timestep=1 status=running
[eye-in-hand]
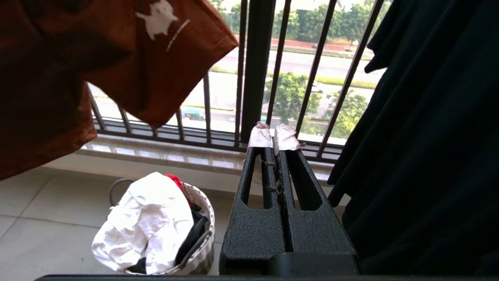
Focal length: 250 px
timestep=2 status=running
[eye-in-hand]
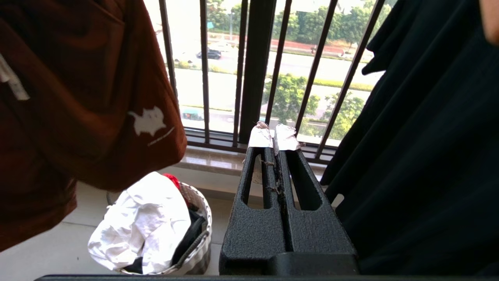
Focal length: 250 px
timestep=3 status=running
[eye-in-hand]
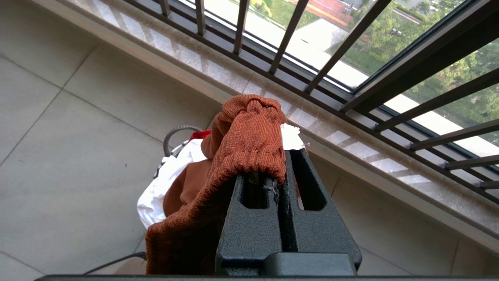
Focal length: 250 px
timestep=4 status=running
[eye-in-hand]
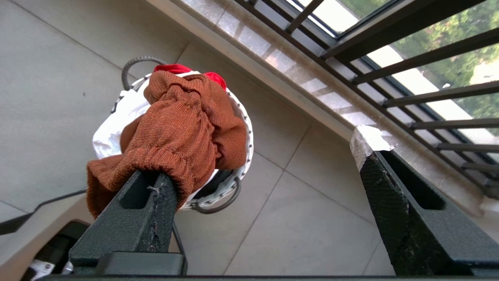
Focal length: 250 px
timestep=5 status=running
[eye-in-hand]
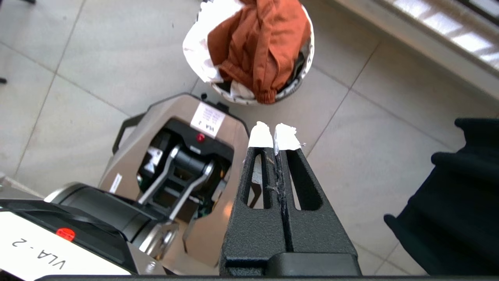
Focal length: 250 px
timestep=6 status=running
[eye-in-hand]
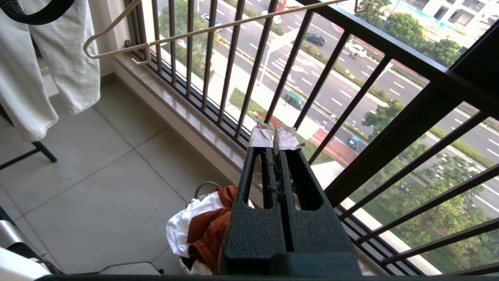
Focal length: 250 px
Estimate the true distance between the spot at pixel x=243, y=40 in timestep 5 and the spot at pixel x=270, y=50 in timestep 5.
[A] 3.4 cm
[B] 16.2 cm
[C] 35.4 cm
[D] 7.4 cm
[D] 7.4 cm
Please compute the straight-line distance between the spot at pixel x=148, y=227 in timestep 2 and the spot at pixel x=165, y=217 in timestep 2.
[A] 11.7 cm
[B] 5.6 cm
[B] 5.6 cm
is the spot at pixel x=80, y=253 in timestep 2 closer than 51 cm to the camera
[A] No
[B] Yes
[A] No
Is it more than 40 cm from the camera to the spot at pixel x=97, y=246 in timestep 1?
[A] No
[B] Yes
[B] Yes
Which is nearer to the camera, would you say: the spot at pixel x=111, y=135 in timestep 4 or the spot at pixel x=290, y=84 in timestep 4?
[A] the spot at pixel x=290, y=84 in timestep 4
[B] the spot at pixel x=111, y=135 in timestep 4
[B] the spot at pixel x=111, y=135 in timestep 4
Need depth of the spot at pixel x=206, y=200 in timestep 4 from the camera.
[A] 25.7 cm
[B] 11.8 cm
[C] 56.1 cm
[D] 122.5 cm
[C] 56.1 cm
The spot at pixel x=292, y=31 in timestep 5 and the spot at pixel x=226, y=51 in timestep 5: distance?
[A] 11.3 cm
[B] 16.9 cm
[B] 16.9 cm
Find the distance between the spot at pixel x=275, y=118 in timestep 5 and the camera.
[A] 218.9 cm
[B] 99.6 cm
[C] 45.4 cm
[B] 99.6 cm
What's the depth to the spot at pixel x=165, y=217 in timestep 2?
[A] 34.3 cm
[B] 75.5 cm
[B] 75.5 cm
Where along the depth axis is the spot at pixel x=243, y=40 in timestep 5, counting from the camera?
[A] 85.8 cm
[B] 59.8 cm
[B] 59.8 cm
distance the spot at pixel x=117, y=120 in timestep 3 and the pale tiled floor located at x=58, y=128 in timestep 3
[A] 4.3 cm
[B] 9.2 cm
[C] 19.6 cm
[C] 19.6 cm
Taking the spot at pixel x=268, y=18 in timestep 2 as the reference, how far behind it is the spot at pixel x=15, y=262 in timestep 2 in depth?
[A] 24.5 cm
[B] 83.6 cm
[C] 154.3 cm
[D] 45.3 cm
[A] 24.5 cm
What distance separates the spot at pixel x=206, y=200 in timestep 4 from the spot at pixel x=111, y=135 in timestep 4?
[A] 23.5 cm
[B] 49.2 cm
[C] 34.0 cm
[A] 23.5 cm
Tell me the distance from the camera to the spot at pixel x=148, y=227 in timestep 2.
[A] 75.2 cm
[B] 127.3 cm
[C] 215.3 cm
[A] 75.2 cm
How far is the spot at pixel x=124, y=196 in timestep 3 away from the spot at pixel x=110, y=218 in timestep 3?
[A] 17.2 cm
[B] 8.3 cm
[B] 8.3 cm
